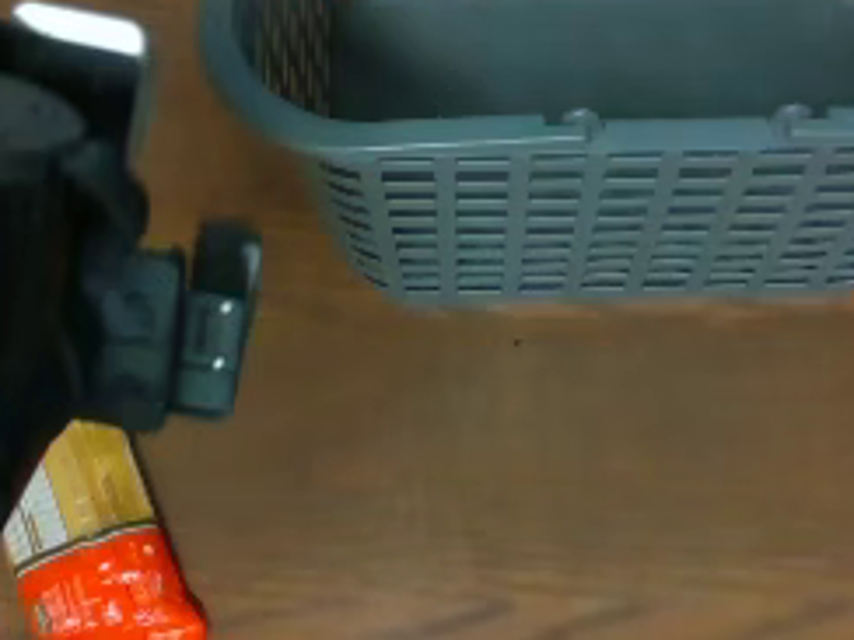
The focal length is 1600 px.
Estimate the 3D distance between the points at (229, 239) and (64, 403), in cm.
8.7
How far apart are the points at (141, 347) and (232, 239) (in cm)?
4.7
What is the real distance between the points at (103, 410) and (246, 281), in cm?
6.4
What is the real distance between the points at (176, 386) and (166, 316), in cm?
4.1
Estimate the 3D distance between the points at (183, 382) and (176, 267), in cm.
5.5
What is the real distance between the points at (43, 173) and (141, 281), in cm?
11.9
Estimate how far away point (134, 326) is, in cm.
51.4
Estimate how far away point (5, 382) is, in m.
0.435
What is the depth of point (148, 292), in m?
0.508
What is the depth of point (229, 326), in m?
0.535
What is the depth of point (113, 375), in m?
0.523
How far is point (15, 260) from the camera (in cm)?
39.6
